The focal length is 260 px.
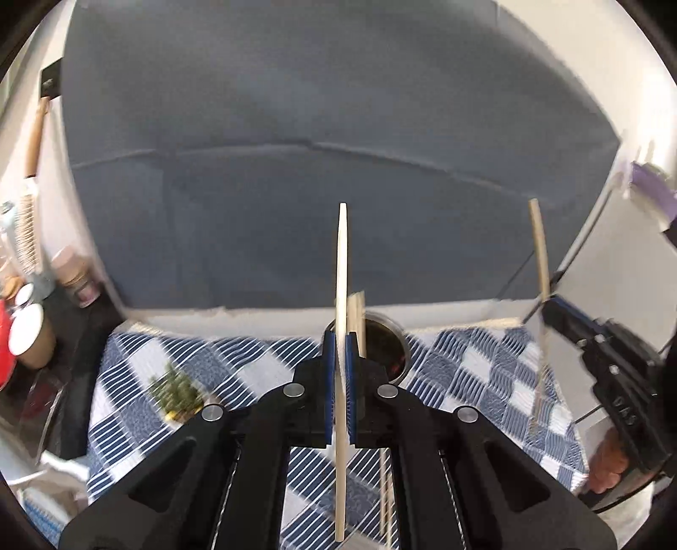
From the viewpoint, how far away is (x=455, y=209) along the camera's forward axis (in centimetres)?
39.8

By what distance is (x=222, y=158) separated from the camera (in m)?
0.277

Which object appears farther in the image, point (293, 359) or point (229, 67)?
point (293, 359)

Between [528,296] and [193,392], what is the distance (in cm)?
90.7

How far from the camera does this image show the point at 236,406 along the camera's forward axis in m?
0.340

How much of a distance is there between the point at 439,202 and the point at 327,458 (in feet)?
1.407

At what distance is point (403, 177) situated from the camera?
1.123 feet

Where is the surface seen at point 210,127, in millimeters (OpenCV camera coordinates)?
(-150, -176, 246)

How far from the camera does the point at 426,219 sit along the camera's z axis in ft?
1.321

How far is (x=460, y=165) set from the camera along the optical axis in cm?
34.0

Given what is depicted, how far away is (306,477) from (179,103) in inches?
20.16

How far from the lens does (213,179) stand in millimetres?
293

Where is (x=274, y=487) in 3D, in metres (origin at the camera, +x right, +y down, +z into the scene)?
(-0.013, 0.045, 0.040)

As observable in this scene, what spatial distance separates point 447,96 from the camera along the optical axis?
26.4 cm

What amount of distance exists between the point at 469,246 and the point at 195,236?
1.604ft

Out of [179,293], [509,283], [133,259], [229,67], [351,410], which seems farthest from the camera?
[509,283]

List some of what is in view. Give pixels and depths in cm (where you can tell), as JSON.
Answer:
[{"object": "wooden chopstick", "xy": [341, 271]}, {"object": "dark round holder", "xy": [387, 343], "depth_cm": 32.4}]

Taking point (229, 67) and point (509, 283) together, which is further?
point (509, 283)
